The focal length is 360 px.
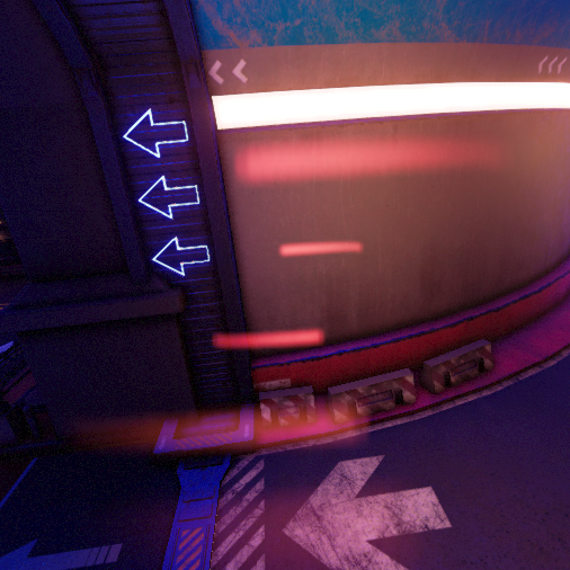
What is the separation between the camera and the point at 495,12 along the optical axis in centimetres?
853

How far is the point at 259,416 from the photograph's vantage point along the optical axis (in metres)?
10.4

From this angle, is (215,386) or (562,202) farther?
(562,202)

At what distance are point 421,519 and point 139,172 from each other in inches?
379

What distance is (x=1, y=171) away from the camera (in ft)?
27.4

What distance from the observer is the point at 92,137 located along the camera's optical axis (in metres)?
8.23

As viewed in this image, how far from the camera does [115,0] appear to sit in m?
6.63

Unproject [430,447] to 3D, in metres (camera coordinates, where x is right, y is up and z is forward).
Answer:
(3.62, -4.03, 8.76)

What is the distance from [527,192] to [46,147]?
1449cm

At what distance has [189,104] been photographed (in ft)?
25.8

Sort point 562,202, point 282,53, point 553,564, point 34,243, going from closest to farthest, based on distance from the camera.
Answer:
point 553,564, point 282,53, point 34,243, point 562,202

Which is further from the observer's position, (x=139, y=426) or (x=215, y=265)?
(x=139, y=426)

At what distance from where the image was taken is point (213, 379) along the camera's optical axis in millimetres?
10382

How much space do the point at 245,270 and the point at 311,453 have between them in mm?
5078

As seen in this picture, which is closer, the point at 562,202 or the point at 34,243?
the point at 34,243

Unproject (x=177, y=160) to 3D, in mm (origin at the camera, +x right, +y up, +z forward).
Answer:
(-2468, 2872, 8451)

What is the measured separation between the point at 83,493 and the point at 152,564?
9.40 ft

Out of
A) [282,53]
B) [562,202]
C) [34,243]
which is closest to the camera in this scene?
[282,53]

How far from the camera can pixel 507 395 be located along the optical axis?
10.2 metres

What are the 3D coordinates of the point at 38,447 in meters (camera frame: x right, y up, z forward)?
(-6.76, -4.49, 10.17)

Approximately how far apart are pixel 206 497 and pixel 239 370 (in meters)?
3.14

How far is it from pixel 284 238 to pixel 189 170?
2.96 metres

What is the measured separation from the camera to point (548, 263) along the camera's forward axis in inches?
581
